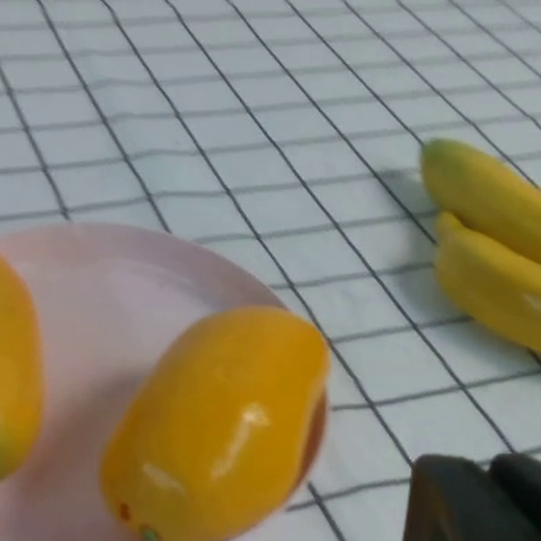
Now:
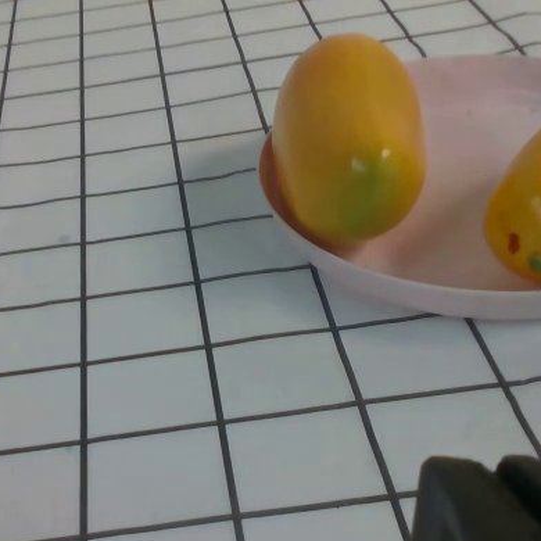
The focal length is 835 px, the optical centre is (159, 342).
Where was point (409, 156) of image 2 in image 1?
[25, 410]
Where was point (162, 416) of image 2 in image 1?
out of view
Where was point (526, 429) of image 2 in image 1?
out of view
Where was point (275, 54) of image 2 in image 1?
out of view
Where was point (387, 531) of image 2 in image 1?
out of view
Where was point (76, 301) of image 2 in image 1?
out of view
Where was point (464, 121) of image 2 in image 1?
[94, 296]
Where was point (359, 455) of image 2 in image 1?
out of view
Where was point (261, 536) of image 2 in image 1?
out of view
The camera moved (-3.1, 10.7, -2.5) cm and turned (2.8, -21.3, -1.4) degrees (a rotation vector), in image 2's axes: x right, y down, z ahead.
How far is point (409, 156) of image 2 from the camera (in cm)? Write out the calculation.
Match in image 1: (25, 410)
Lens distortion: small
With the camera's turn undone = (25, 410) rotated by (-2.8, 21.3, 1.4) degrees = (337, 453)
Parallax in y = 453 - 156 = 297 px
Pixels from centre = 453 - 342 = 111 px
Depth = (focal length * move down - pixels from centre * move ahead) / parallax = (835 * 10.7 - 111 * (-2.5)) / 297 = (8934.5 - (-277.5)) / 297 = 9212 / 297 = 31.0 cm
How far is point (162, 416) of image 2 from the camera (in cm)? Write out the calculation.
Match in image 1: out of view, so can't triangulate
Estimated depth ≈ 30.4 cm
